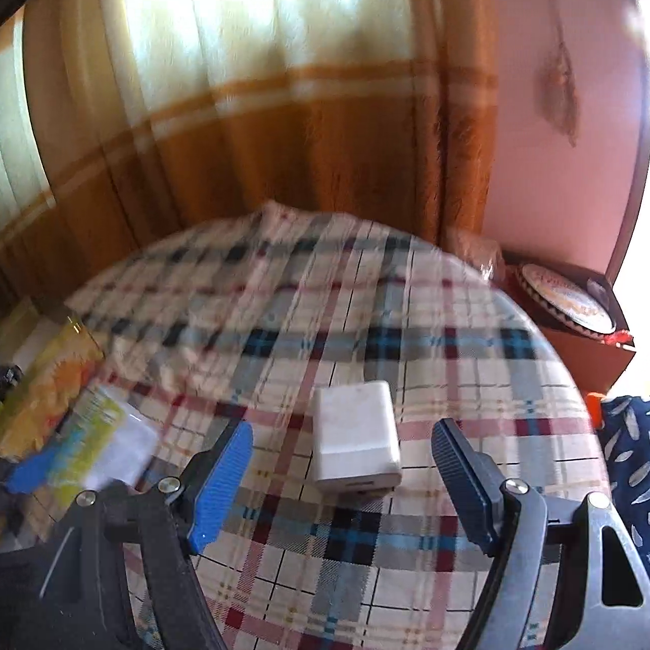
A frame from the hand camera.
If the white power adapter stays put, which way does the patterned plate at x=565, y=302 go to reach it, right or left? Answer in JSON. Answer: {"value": "left"}
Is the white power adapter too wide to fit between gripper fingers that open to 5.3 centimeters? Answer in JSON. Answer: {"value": false}
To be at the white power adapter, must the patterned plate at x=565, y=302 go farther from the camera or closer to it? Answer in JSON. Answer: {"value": "closer"}
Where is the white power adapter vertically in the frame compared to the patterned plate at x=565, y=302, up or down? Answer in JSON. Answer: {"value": "down"}
